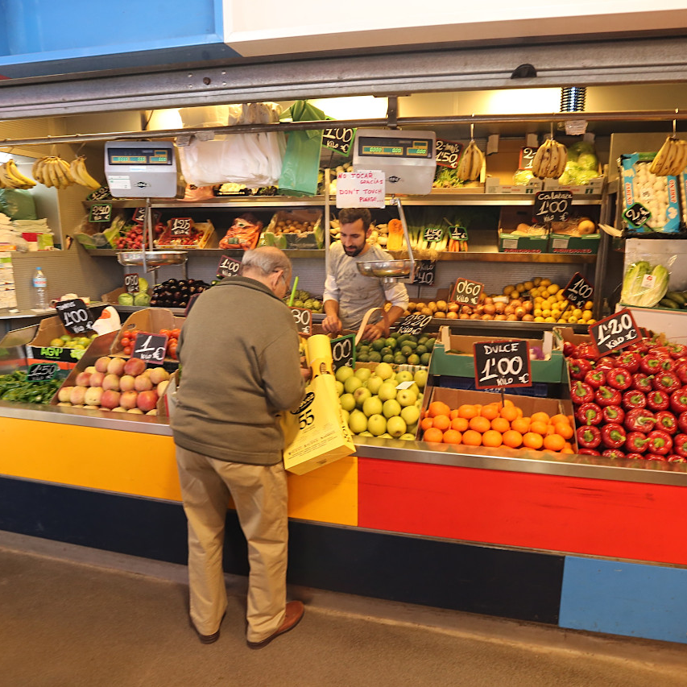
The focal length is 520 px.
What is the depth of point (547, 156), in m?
3.30
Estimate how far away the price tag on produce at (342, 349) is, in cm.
319.1
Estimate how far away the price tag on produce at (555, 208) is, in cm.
480.9
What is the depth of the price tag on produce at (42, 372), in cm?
359.4
